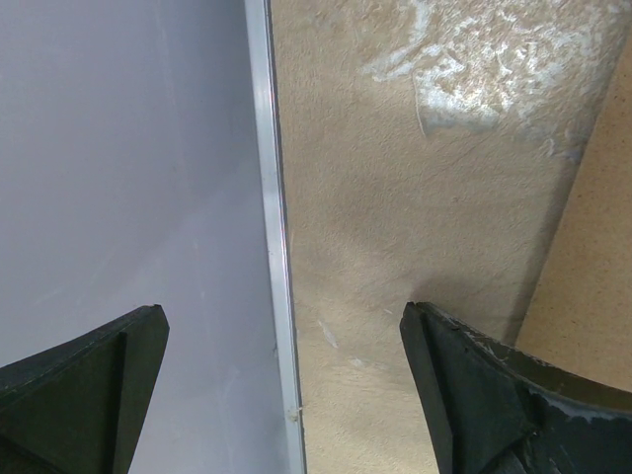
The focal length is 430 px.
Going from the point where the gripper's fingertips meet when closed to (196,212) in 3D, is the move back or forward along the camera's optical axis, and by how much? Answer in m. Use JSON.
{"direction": "forward", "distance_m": 0.038}

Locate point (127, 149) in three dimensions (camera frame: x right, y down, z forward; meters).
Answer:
(-0.070, -0.032, 0.155)

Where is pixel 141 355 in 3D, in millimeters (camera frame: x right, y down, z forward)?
(-52, 35, 124)

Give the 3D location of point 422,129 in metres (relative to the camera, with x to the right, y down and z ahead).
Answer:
(0.032, -0.032, 0.128)

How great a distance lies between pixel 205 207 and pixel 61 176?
0.201ft

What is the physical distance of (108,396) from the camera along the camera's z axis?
0.10 metres

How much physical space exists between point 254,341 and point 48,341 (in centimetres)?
9.7

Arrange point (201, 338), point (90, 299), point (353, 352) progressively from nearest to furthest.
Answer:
1. point (90, 299)
2. point (353, 352)
3. point (201, 338)

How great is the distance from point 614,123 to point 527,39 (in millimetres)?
30

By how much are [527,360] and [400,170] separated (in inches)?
2.67

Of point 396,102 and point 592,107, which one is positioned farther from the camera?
point 396,102

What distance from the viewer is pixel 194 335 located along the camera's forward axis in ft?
0.66

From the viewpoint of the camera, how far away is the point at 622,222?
0.11 metres

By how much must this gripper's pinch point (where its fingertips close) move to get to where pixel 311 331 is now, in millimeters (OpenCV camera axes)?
(8, 14, 32)

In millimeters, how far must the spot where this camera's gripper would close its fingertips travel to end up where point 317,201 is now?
41

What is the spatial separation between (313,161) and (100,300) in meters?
0.10

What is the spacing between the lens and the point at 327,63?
135mm

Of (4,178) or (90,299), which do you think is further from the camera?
(90,299)

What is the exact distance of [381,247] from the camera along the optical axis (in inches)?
5.88

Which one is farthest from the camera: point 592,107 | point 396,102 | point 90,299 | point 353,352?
point 353,352

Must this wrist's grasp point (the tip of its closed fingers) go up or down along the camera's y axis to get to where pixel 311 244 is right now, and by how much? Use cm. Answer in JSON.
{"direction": "up", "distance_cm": 2.4}

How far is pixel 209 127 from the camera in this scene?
171 mm

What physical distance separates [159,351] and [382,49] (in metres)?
0.12

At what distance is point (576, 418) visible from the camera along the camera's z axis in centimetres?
6.0

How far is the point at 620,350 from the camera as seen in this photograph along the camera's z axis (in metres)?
0.12

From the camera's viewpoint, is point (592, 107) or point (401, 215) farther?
point (401, 215)

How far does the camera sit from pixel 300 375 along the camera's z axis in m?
0.19
